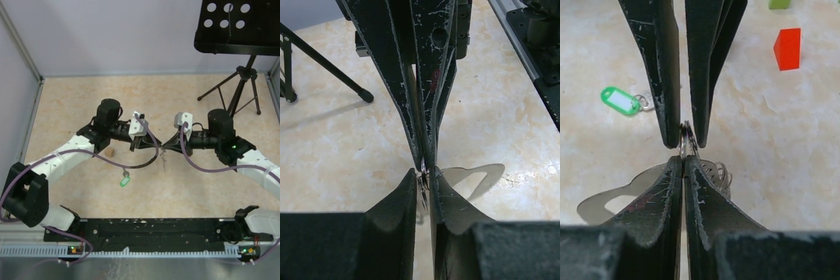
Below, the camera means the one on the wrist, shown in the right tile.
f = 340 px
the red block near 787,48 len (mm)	50
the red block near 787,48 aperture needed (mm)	32
